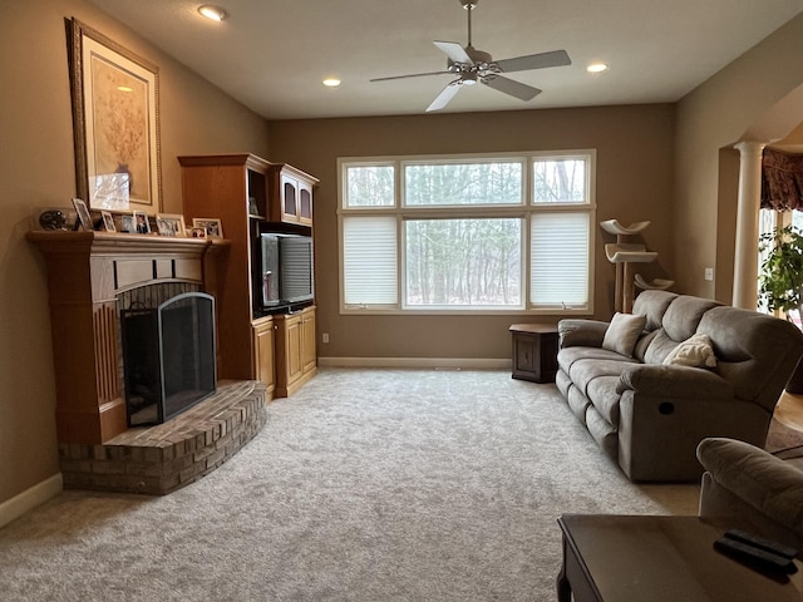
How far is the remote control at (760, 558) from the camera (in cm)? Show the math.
Edge pixels: (714, 543), (796, 570)
True span across the line of sight ≈ 22.9 cm
Span in pixels = √((796 − 714)² + (570 − 543)²) = 86 px
Focal length ≈ 510 px
Distance from the camera = focal length × true span / span in pixels = 510 × 22.9 / 86 = 135.8 cm
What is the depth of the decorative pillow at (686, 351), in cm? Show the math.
Edge pixels: (662, 361), (717, 365)
True span across the line of sight ≈ 33.8 cm
Span in pixels = √((717 − 662)² + (365 − 361)²) = 55 px
Distance from the camera = focal length × true span / span in pixels = 510 × 33.8 / 55 = 313.4 cm
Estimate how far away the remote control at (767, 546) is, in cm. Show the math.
Edge pixels: (726, 532), (801, 557)
True span across the line of sight ≈ 21.3 cm
Span in pixels = √((801 − 726)² + (557 − 532)²) = 79 px
Distance from the camera = focal length × true span / span in pixels = 510 × 21.3 / 79 = 137.5 cm
